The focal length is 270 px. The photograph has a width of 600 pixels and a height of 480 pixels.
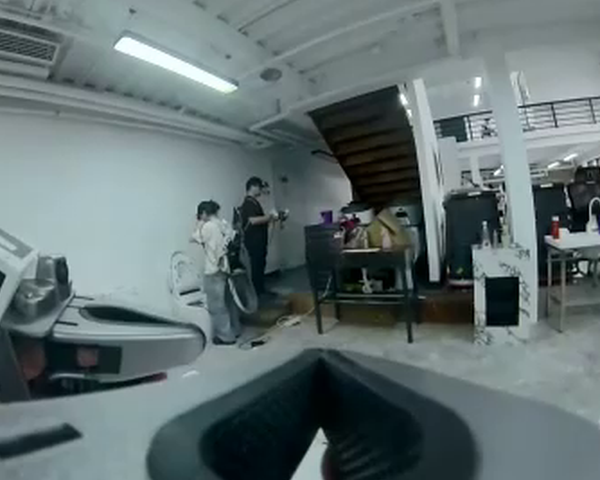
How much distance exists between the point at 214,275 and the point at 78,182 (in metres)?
1.707

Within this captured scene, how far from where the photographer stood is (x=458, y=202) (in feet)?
8.158

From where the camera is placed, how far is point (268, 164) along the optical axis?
4733 millimetres

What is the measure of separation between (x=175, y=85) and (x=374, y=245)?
9.137 feet

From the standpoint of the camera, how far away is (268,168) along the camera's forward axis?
4731 millimetres

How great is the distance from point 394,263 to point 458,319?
3.243ft

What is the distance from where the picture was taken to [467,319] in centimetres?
237.4

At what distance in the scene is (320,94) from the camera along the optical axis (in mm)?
2866

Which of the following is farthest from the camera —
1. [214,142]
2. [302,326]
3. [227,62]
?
[214,142]

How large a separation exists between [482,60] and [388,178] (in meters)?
2.367

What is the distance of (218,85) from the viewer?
7.434 feet

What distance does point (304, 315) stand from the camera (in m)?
3.343

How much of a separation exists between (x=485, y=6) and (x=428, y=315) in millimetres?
3007

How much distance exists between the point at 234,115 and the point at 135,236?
6.791 feet

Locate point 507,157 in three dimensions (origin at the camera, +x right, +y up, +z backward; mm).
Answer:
(1882, 738, -1994)

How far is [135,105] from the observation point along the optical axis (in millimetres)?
2454

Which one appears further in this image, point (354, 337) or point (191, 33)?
point (354, 337)

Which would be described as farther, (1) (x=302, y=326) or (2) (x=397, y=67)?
(1) (x=302, y=326)

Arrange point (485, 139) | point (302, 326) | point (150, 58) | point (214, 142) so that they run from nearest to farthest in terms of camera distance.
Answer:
point (150, 58), point (302, 326), point (214, 142), point (485, 139)

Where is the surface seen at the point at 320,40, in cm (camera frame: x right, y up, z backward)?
(13.6, 159.5, -185.5)

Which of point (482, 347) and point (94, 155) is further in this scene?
point (94, 155)

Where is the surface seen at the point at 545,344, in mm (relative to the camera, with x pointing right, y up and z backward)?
(1926, -881, -1620)

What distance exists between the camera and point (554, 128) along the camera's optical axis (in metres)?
5.138
